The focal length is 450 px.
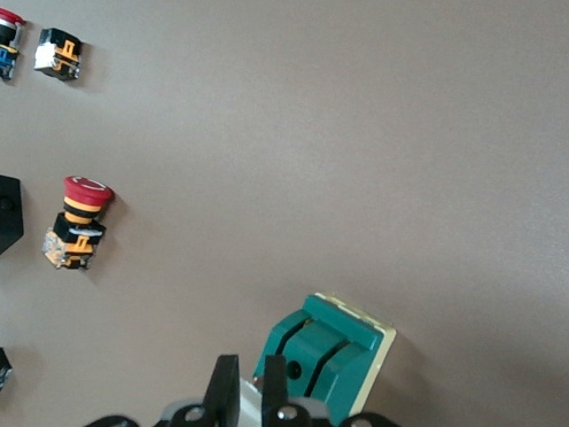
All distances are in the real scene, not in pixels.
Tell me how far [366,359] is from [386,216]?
3.02 inches

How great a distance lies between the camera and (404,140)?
9.55 inches

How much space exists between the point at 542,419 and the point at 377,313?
0.08 meters

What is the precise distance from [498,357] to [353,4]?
0.22 metres

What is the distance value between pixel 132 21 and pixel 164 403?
333 mm

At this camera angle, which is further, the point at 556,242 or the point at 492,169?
the point at 492,169

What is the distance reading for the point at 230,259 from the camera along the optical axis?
11.67 inches

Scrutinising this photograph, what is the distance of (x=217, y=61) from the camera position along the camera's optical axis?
13.29 inches

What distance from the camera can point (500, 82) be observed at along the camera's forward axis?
220 mm

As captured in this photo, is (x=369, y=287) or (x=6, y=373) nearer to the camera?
(x=369, y=287)

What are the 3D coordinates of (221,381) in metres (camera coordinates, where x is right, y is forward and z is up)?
(-0.020, 0.140, -0.054)

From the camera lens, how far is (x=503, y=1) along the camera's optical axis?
226 millimetres

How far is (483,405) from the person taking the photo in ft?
0.65

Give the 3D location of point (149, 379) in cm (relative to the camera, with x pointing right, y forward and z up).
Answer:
(-9.9, 32.0, -12.2)

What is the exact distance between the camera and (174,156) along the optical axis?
34.5 centimetres

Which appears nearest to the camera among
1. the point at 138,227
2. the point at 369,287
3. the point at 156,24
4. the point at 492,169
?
the point at 492,169

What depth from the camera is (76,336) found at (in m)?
0.38

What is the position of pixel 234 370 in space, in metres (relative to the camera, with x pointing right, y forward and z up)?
(-0.017, 0.150, -0.054)

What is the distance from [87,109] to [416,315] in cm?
36.3

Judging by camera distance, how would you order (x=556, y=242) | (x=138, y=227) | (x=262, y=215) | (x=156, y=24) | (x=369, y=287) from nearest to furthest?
(x=556, y=242) → (x=369, y=287) → (x=262, y=215) → (x=138, y=227) → (x=156, y=24)

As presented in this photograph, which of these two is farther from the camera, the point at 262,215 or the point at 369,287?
the point at 262,215

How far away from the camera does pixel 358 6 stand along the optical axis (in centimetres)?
27.5

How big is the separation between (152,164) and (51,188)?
15.4 centimetres
